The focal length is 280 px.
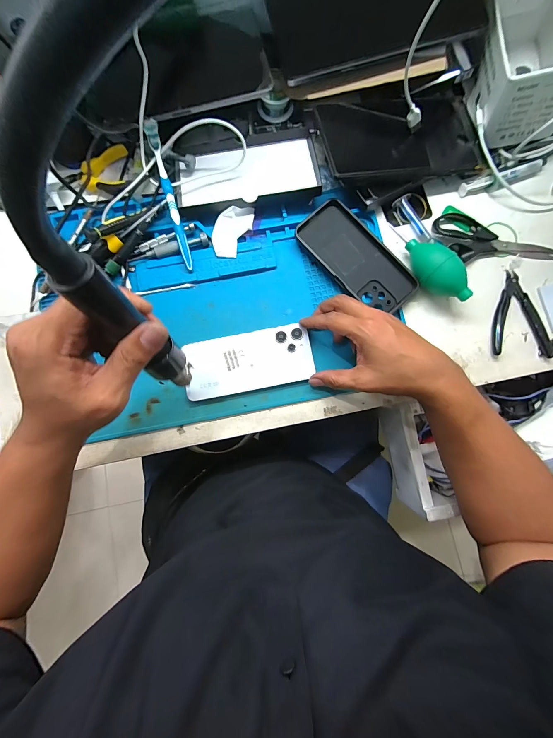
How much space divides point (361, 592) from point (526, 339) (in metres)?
0.384

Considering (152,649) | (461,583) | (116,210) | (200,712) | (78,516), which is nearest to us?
(200,712)

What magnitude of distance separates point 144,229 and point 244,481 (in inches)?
14.26

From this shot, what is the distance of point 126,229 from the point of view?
371 mm

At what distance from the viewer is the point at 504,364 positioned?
0.374m

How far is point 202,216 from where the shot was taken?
0.395m

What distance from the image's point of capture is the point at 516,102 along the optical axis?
355 mm

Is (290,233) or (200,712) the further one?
(290,233)

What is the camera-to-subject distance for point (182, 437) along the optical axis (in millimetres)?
362

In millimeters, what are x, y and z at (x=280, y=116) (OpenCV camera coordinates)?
(5, -378, 423)

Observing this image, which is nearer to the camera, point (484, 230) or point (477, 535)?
point (477, 535)

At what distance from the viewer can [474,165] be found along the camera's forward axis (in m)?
0.394

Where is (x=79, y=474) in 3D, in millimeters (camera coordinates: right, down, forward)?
(-727, 390, 1042)

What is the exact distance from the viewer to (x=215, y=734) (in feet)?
0.490

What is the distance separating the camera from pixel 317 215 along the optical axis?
1.290ft

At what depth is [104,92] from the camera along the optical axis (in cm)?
37.8

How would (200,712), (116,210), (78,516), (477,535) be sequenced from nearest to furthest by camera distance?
1. (200,712)
2. (477,535)
3. (116,210)
4. (78,516)

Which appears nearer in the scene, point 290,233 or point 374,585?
point 374,585

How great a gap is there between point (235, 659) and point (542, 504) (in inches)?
12.53

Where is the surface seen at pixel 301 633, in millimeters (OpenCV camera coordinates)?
(17, 180, 193)

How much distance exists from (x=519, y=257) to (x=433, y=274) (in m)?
0.154

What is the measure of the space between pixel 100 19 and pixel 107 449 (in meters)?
0.387

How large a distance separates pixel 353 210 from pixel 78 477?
47.91 inches
